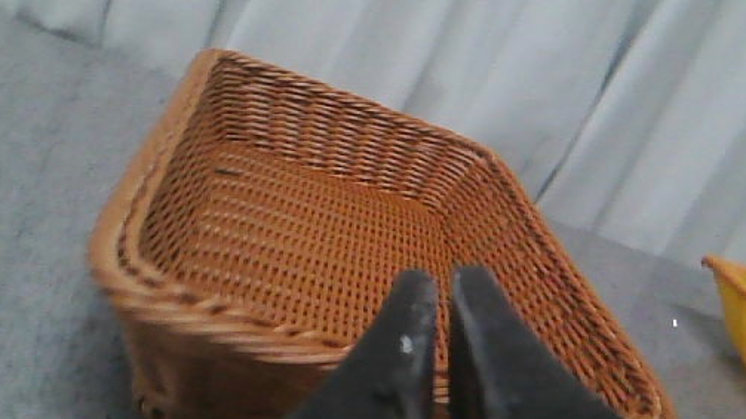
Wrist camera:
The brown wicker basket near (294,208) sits 0.363m from the gripper's fingertips.
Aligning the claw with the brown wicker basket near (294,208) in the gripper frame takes 0.089m left and 0.128m down.
